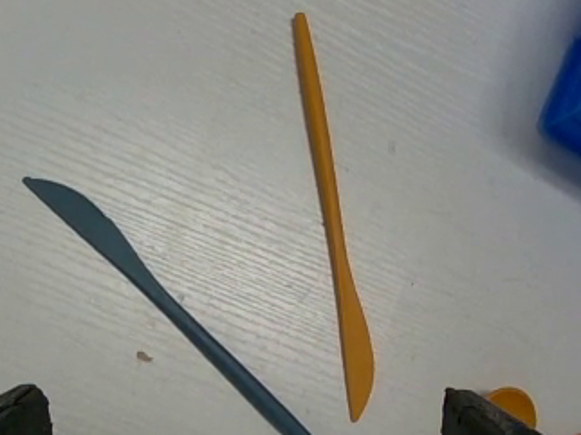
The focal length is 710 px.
remaining end effector advance to the orange knife at pixel (332, 212)?
Options: 34.8 centimetres | 16.5 centimetres | 73.2 centimetres
16.5 centimetres
What distance lies between the blue knife at pixel (184, 323) and the tips of the gripper?
Options: 16.2 centimetres | 8.1 centimetres
16.2 centimetres
distance left right from fingers to the orange knife at pixel (332, 212)?
Options: 3.4 centimetres to the right | 3.4 centimetres to the left
3.4 centimetres to the right
